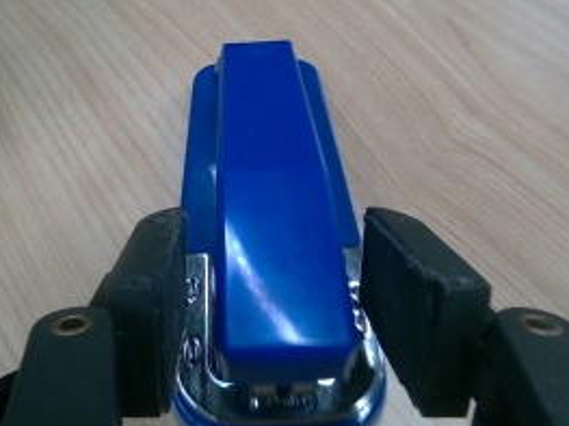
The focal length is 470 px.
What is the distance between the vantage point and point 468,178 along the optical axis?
0.172 m

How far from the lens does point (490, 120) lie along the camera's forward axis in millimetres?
186

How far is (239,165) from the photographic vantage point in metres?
0.102

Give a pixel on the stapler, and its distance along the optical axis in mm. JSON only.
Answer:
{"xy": [273, 232], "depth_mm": 91}

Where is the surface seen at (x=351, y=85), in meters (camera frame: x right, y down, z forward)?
(0.026, -0.051, 0.193)

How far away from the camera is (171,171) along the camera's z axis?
0.168 metres

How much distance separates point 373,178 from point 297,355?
89 mm

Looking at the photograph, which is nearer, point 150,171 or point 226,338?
point 226,338

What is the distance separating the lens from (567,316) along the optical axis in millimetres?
147

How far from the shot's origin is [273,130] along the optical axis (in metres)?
0.113

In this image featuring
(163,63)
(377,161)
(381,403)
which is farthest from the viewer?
(163,63)

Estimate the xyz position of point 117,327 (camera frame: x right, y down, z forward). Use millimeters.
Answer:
(-25, 17, 68)

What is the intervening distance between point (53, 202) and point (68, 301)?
0.039 metres

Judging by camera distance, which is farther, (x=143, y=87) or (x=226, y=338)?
(x=143, y=87)

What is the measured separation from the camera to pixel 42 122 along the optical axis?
7.00 inches

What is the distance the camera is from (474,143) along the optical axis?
0.590ft

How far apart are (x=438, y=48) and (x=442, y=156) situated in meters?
0.058

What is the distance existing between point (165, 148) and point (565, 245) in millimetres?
139
